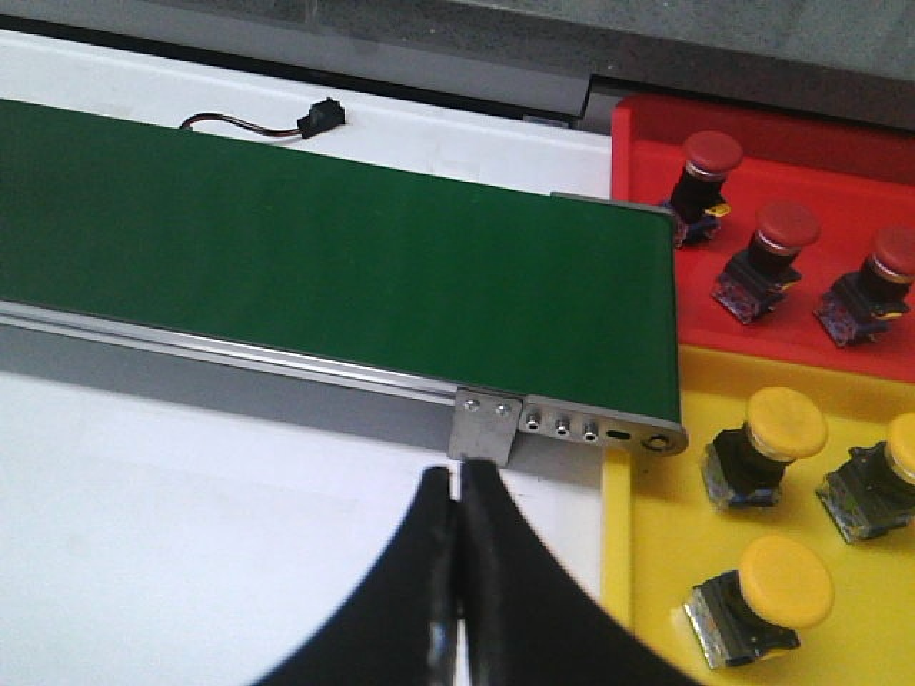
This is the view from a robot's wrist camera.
1. If the photo is trimmed a little at a time from the top, which of the red button at (712, 150) or the yellow button at (787, 585) gets cut off first? Answer in JSON.
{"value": "the red button"}
2. Which half of the frame is the worse place to drop a tool that must not touch the yellow button at (787, 585), right or left? Answer in JSON.
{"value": "right"}
3. Sweeping upward from the bottom border of the picture, would the red button at (712, 150) be reached before the yellow button at (787, 585)? Answer in JSON.
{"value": "no"}
